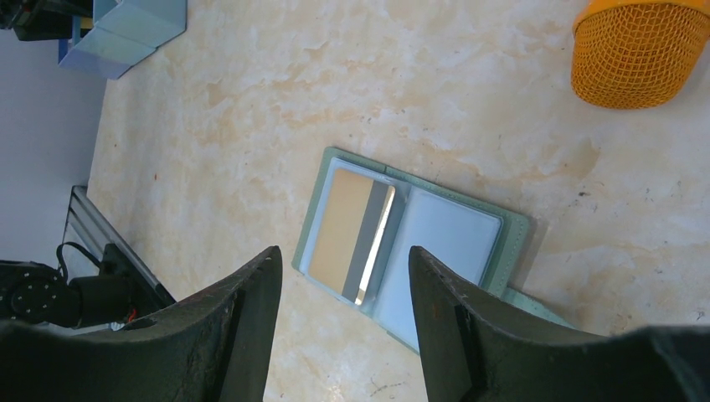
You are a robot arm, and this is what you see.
how far away is pixel [91, 300] from the camera in this shot
43 centimeters
Next: pixel [143, 170] or pixel [82, 131], which is closer to the camera?
Pixel [143, 170]
How far off is pixel [571, 130] from whoever took this picture?
19 centimeters
